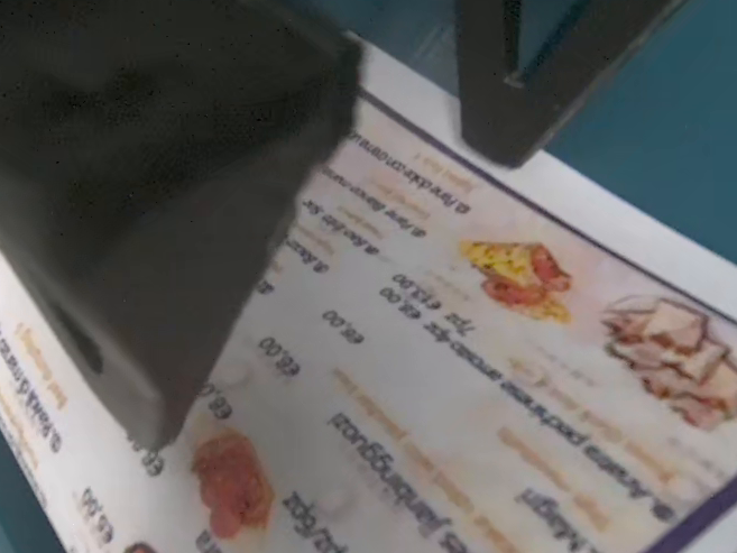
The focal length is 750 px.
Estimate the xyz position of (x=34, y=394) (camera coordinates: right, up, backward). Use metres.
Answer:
(-0.058, -0.019, -0.125)

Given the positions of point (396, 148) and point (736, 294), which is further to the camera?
point (396, 148)

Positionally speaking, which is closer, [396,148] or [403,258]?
[403,258]

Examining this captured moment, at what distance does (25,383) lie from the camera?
0.416 feet

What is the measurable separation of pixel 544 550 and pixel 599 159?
0.256 feet

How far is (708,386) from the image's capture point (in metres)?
0.112

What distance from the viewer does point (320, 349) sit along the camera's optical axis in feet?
0.384

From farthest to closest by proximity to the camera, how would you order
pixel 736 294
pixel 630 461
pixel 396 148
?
pixel 396 148 → pixel 736 294 → pixel 630 461

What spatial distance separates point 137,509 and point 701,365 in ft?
0.281

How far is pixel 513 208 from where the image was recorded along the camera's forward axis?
0.142 metres

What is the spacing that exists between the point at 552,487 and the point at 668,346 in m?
0.033

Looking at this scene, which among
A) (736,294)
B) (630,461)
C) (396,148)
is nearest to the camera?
(630,461)

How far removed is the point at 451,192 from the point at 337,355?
0.044 m

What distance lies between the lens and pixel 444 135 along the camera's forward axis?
0.516 ft

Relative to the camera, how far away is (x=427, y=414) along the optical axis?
0.108 metres

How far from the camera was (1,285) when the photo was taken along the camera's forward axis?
0.139 meters

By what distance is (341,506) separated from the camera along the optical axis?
99 millimetres

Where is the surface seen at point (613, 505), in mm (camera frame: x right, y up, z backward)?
(31, -28, -97)

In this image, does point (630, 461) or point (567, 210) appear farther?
point (567, 210)

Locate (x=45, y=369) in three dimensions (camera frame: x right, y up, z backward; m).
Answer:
(-0.056, -0.015, -0.125)

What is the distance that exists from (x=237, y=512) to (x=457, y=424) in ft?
0.108

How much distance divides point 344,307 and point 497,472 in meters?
0.036

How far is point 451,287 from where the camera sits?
4.99 inches
